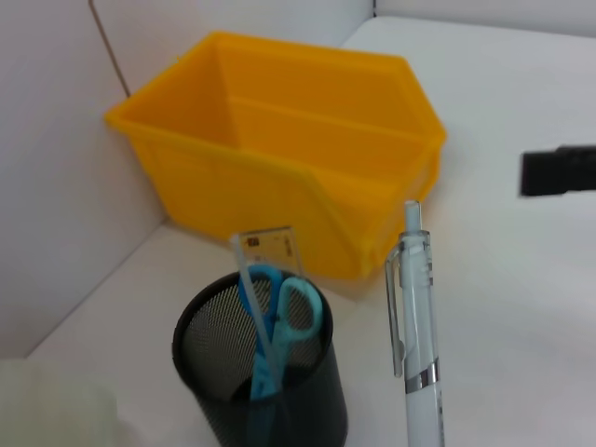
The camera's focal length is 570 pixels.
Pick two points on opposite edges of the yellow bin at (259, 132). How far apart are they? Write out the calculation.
Physical size: about 24.1 cm
Edges: (125, 133), (437, 177)
Size in pixels = sqrt((437 - 125)^2 + (177 - 133)^2) = 315 px
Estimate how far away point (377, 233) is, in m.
0.380
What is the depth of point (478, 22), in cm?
67.8
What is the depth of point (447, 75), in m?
0.608
